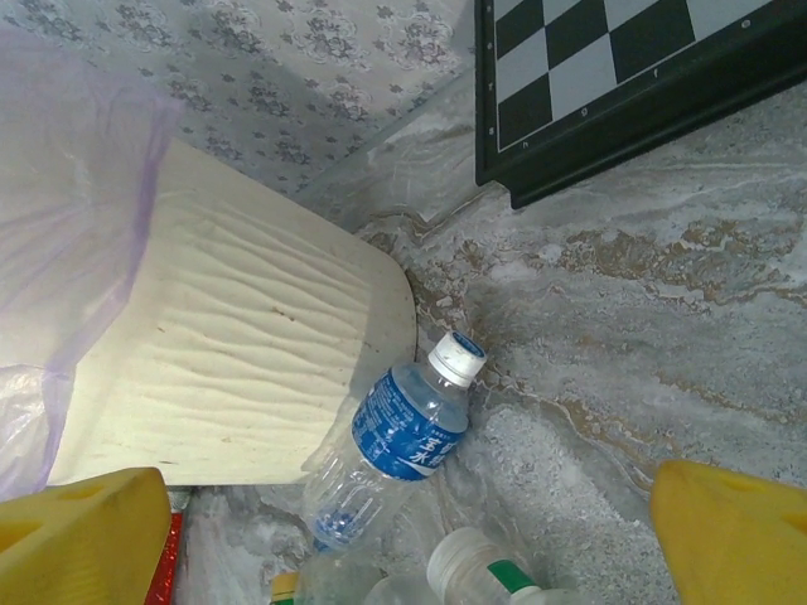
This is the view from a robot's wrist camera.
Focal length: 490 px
I'm curious, is the blue-labelled bottle wider than 5 inches?
no
in this photo, which way does the black-and-white chessboard seen at 561,63 have to slide to end up at the blue-labelled bottle: right or left?
left
